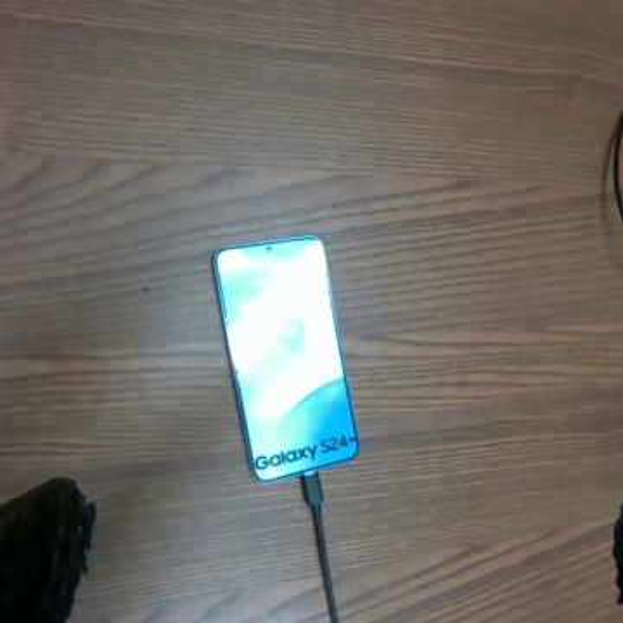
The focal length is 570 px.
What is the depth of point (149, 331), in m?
0.360
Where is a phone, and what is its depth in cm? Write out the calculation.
Location: (274, 274)
Opposite edges: (266, 243), (306, 471)
Apparent span = √((306 − 266)² + (471 − 243)²) = 231 px
Real span ≈ 15.6 cm
Distance = focal length × real span ÷ apparent span = 570 × 15.6 ÷ 231 = 38.5 cm
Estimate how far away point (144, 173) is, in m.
0.366
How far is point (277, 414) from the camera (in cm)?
37.6
